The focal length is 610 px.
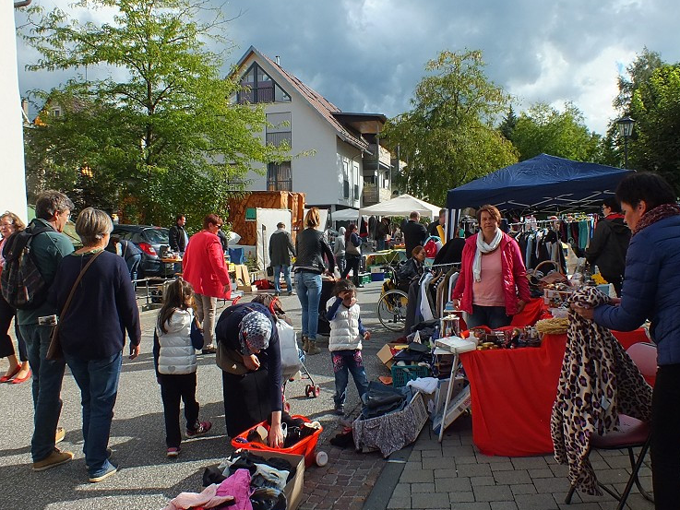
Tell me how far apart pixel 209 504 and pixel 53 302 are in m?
2.07

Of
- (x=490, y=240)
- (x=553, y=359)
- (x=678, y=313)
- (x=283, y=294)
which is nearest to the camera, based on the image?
(x=678, y=313)

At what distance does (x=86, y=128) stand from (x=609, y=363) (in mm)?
18209

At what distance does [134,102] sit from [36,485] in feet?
54.0

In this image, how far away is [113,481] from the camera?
427 cm

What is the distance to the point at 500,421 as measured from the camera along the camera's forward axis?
4.56 meters

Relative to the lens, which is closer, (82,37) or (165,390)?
(165,390)

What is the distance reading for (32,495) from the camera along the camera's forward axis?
13.4ft

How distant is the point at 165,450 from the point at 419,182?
1127 inches

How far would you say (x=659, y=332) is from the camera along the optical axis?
2.79 metres

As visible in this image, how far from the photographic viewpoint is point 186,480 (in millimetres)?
4260

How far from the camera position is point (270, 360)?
4266mm

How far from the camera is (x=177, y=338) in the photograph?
15.6ft

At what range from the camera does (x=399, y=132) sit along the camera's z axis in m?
32.4

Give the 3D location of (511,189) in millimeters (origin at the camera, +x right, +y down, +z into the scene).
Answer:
(2480, -951, 8683)

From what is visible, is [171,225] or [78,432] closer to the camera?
[78,432]

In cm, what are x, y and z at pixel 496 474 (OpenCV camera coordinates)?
(107, 149, 418)

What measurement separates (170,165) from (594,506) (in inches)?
683

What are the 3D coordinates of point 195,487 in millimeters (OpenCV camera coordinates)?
(-964, 1547, 4122)

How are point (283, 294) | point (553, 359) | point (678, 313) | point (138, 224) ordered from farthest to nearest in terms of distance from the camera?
1. point (138, 224)
2. point (283, 294)
3. point (553, 359)
4. point (678, 313)

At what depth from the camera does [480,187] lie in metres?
8.98

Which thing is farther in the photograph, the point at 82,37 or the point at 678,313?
the point at 82,37

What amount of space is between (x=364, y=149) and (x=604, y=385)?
3630 centimetres
